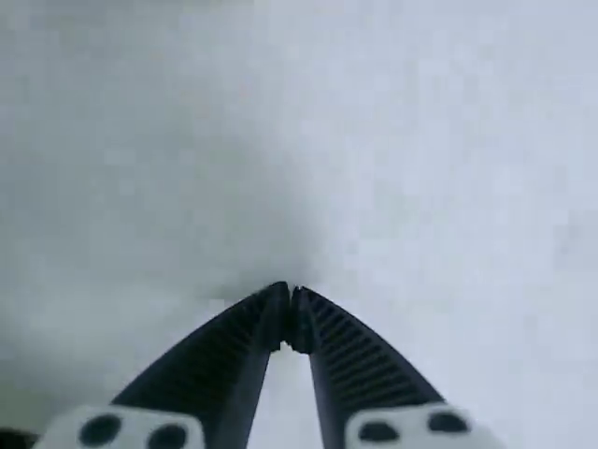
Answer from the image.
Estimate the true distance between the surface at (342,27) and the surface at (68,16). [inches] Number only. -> 2.8
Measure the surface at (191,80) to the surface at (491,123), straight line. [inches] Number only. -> 3.6
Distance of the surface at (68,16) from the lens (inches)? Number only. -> 4.2
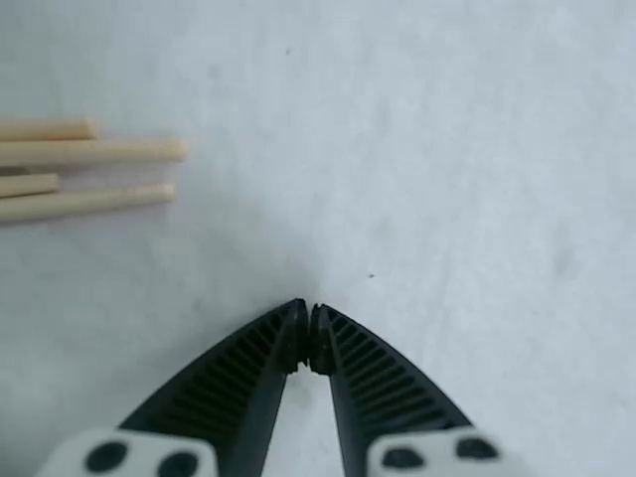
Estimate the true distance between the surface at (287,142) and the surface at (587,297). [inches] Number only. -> 5.0
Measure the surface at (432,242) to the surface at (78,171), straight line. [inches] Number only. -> 4.3
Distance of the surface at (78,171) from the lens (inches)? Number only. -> 4.9
